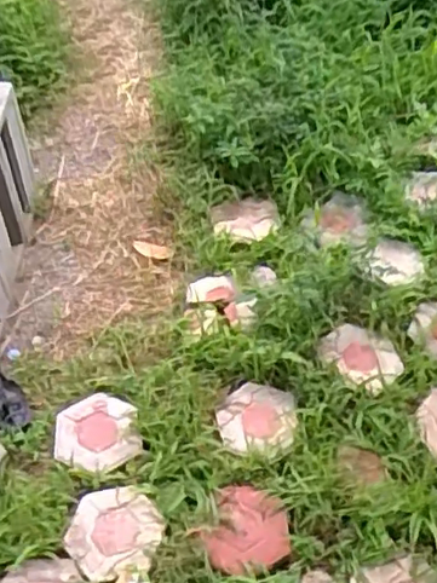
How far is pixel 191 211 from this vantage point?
6.670 feet

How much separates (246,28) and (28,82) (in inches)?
27.84

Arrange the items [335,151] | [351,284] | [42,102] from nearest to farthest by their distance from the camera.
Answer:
[351,284] < [335,151] < [42,102]

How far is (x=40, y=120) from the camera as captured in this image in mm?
2249

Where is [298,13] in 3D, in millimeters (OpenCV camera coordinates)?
(253, -874, 2345)

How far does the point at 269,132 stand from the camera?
2043mm

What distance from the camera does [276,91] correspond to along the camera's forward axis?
2054mm

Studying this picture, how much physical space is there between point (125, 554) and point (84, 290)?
0.755 metres

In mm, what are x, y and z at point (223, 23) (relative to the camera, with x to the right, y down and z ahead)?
(16, -859, 2387)

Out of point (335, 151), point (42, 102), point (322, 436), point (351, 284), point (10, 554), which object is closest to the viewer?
point (10, 554)

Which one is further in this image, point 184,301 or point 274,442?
point 184,301

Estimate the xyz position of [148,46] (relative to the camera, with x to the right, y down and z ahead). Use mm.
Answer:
(-246, -853, 2591)

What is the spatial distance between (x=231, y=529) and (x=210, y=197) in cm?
96.0

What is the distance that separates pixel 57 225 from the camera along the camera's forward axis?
206.2 cm

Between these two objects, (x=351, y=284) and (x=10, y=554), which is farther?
(x=351, y=284)

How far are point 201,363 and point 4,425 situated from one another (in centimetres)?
48.2

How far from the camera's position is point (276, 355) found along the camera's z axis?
5.499ft

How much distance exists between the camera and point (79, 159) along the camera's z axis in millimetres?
2230

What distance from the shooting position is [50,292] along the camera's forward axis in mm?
1938

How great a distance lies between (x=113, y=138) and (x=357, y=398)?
117.2 cm

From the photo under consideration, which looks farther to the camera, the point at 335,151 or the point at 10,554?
the point at 335,151

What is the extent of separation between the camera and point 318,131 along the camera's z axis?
81.86 inches

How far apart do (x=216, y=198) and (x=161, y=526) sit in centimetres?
96.4
